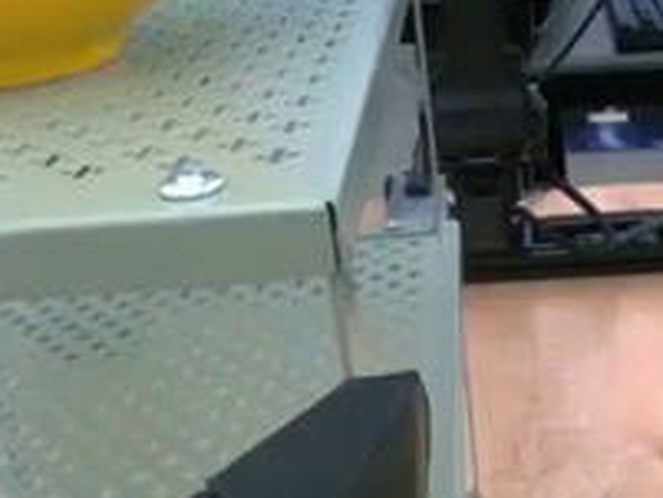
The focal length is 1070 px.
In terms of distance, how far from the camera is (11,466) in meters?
0.36

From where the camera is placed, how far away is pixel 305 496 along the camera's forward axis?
0.08m

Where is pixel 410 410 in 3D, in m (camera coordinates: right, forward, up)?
(0.007, 0.092, -0.014)

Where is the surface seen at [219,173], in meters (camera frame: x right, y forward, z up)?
(-0.016, 0.168, 0.012)

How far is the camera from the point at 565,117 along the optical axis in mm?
1072

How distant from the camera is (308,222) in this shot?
151mm

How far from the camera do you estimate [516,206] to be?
0.78m

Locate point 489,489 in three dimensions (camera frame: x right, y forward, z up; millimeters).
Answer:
(84, 559, -126)

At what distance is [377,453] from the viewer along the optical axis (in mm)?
83

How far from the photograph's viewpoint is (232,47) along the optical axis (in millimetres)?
250

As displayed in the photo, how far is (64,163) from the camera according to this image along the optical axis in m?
0.18

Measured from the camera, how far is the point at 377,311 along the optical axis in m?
0.43
